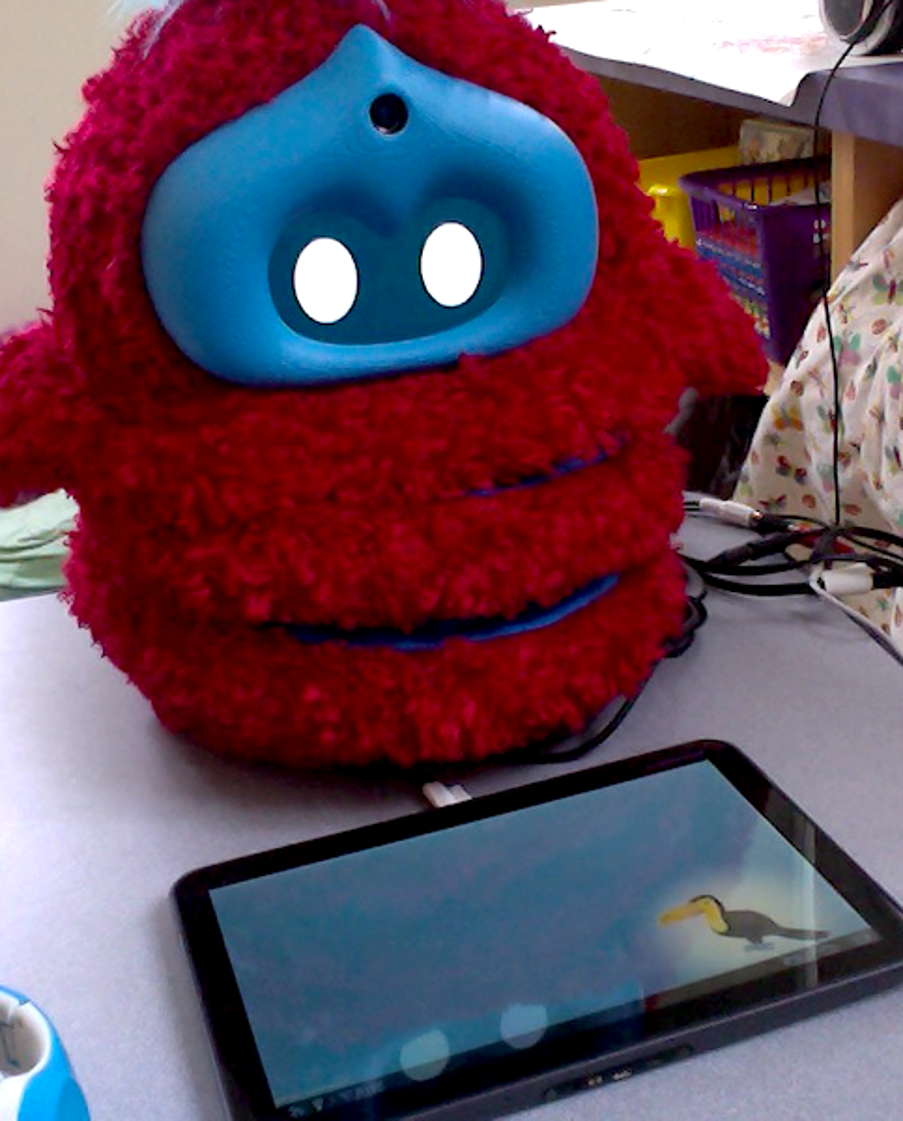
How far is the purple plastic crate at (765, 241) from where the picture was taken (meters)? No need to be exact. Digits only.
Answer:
1.42
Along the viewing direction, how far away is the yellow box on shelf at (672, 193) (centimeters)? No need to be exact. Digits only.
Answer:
161
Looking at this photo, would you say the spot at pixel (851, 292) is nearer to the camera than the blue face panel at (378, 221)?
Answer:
No
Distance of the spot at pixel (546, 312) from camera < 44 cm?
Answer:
No
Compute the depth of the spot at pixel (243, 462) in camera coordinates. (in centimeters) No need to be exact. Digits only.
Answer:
87
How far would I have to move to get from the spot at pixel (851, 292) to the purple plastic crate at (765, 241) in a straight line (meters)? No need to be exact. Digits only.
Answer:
0.18
